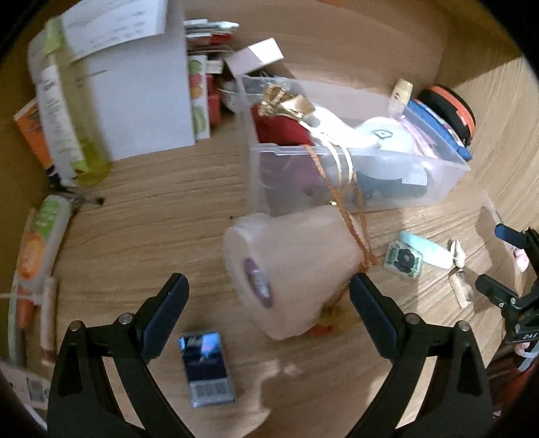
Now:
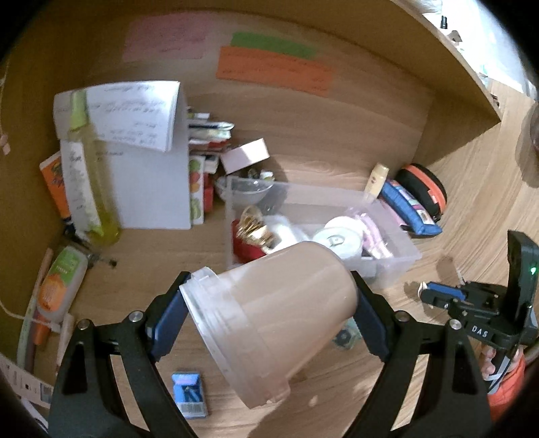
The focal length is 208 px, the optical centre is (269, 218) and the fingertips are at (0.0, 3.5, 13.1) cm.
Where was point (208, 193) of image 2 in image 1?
[213, 100]
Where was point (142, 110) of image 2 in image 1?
[126, 3]
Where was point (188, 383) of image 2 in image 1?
[204, 350]
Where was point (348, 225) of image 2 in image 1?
[390, 123]
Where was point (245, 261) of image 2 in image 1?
[280, 142]
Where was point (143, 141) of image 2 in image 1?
[129, 35]
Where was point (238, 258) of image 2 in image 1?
[266, 138]
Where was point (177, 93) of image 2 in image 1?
out of view
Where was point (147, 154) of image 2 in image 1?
[135, 61]
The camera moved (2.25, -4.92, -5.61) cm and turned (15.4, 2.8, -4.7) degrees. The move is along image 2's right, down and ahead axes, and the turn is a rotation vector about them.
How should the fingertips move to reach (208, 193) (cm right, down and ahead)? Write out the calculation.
Match in image 1: (213, 100)
Lens distortion: too large to triangulate
Estimated depth ≈ 29.6 cm
Right of the camera ≈ -9.0 cm
Down from the camera ≈ -3.7 cm
Offset = (right, down, depth) - fingertips = (-9.0, -3.7, 29.6) - (0.0, 3.5, 13.1) = (-9.0, -7.2, 16.5) cm
Between the fingers? no
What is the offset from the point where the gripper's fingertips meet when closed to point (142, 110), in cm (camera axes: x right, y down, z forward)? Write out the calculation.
Match in image 1: (126, 3)
Lens distortion: too large to triangulate
Estimated depth ≈ 15.2 cm
Right of the camera ≈ -12.3 cm
Down from the camera ≈ -10.4 cm
Offset = (right, down, depth) - fingertips = (-12.3, -10.4, 15.2) - (0.0, 3.5, 13.1) = (-12.3, -13.9, 2.1) cm
Between the fingers? no
